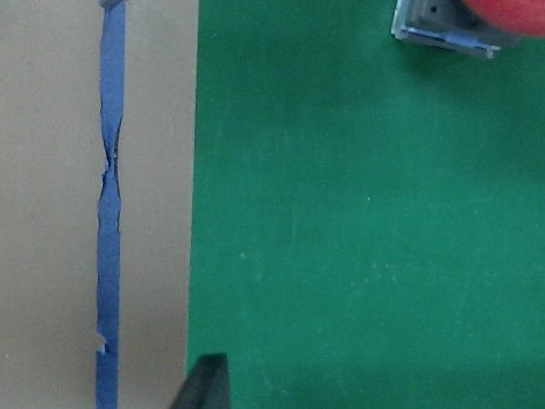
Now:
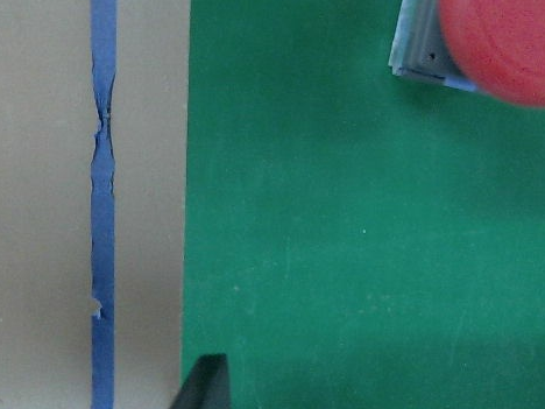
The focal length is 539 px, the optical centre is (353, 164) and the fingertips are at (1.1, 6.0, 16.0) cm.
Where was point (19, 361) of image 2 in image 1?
[23, 397]
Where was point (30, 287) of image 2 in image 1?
[36, 323]
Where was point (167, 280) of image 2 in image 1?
[170, 313]
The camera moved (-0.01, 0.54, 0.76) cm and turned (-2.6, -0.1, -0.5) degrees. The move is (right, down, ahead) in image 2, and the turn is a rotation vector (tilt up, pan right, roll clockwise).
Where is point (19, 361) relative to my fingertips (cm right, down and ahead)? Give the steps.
In image 1: (23, 397)
Lens distortion: small
Corrected for the turn = (23, 397) rotated by (2.6, 0.1, 0.5) degrees = (28, 365)
Disparity in x = 28 - 19 = 9 px, too small to triangulate
Depth by eye ≈ 24.5 cm
Right of the camera = (x - centre x) × depth / focal length = (19 - 353) × 24.5 / 539 = -15.2 cm
Down from the camera = (y - centre y) × depth / focal length = (361 - 164) × 24.5 / 539 = 9.0 cm
Offset = (right, down, depth) - fingertips = (-15.2, 9.0, 24.5) - (1.1, 6.0, 16.0) = (-16.3, 3.0, 8.5) cm
Would the fingertips close on that exact spot? no
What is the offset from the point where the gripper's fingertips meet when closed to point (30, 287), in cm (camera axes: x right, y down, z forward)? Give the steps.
In image 1: (36, 323)
Lens distortion: small, but the shift is too small to rely on once the turn is undone
Depth by eye ≈ 23.9 cm
Right of the camera = (x - centre x) × depth / focal length = (30 - 353) × 23.9 / 539 = -14.3 cm
Down from the camera = (y - centre y) × depth / focal length = (287 - 164) × 23.9 / 539 = 5.5 cm
Offset = (right, down, depth) - fingertips = (-14.3, 5.5, 23.9) - (1.1, 6.0, 16.0) = (-15.4, -0.5, 7.9) cm
Would the fingertips close on that exact spot? no
